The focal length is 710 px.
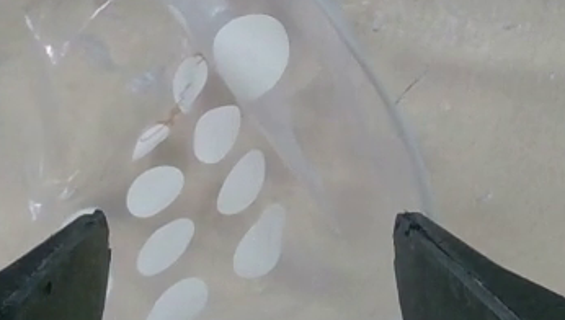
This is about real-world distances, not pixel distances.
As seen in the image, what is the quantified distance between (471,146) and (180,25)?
168mm

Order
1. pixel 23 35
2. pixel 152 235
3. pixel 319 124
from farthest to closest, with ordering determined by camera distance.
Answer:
pixel 23 35, pixel 152 235, pixel 319 124

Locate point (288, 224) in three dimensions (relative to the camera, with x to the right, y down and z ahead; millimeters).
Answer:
(2, 31, 344)

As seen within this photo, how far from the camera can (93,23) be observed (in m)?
0.408

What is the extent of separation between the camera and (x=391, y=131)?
1.085 ft

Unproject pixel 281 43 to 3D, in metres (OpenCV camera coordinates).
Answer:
(-0.001, -0.059, 0.357)

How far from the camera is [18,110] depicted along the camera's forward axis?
0.420 metres

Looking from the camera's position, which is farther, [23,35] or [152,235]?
[23,35]

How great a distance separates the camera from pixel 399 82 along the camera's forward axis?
13.07 inches

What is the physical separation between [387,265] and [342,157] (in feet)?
0.178

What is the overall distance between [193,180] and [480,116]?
146mm

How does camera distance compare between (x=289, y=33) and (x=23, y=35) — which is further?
(x=23, y=35)

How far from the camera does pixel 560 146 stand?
0.301 m

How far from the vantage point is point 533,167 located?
30.4cm

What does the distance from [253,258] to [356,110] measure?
0.087 m

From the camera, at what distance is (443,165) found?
0.319 metres

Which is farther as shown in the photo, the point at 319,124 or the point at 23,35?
the point at 23,35

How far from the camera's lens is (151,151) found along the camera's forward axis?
380 millimetres

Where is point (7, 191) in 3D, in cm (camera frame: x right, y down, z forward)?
(-16.3, 1.9, 41.5)

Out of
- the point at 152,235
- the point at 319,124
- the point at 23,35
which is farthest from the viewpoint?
the point at 23,35

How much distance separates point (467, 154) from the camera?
1.035 feet

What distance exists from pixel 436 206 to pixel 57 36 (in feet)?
0.804

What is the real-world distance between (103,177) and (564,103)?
237 millimetres
